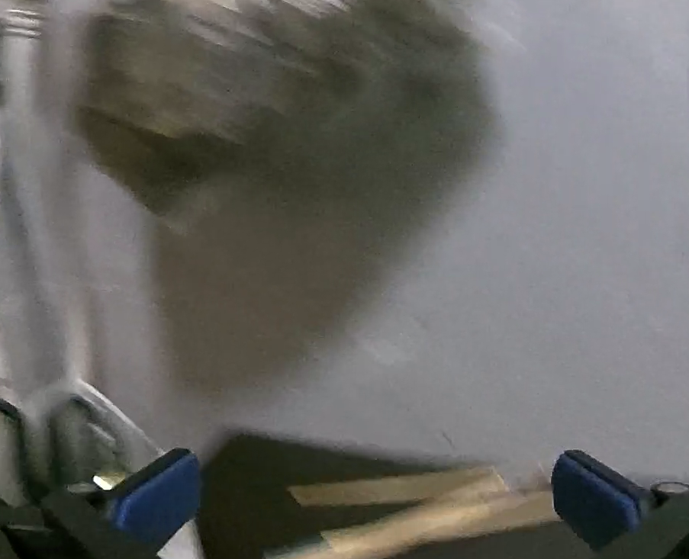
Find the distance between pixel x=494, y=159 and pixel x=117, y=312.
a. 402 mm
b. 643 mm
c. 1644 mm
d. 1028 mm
a

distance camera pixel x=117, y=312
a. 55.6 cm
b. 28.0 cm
a

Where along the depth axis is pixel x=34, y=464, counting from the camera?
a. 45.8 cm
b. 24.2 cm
b

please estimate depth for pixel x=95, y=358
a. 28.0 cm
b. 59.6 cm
b

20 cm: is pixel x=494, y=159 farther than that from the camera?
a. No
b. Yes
b

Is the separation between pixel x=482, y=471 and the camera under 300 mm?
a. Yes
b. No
b

